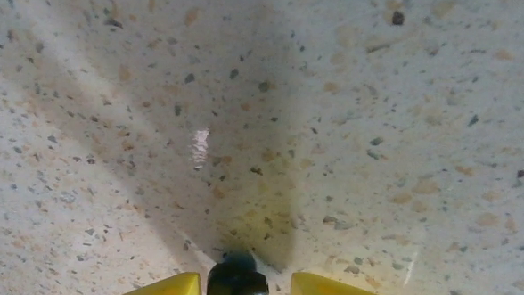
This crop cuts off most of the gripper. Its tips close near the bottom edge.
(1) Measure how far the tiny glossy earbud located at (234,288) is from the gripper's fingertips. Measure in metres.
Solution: 0.005 m away.
